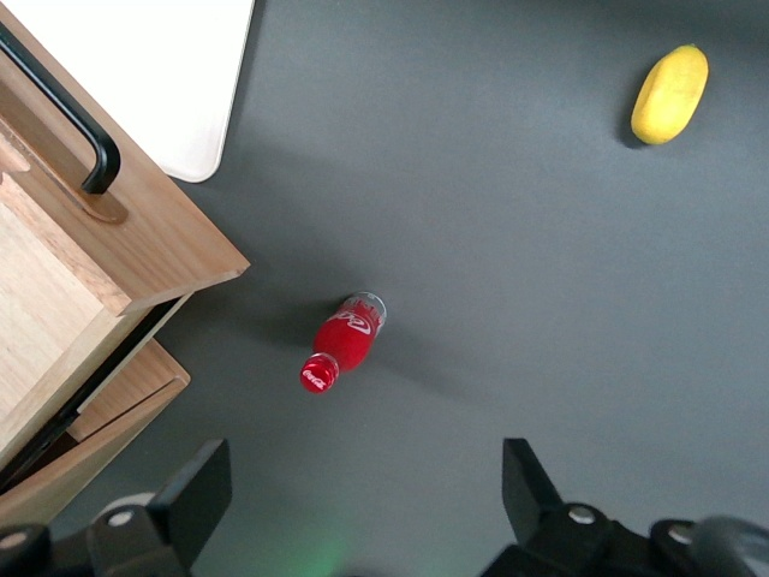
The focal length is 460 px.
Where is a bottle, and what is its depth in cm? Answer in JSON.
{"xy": [345, 337], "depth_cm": 42.9}
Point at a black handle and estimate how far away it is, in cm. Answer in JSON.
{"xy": [102, 174], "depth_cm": 25.4}
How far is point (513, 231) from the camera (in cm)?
51.1
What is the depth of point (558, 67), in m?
0.47
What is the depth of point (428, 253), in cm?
52.9
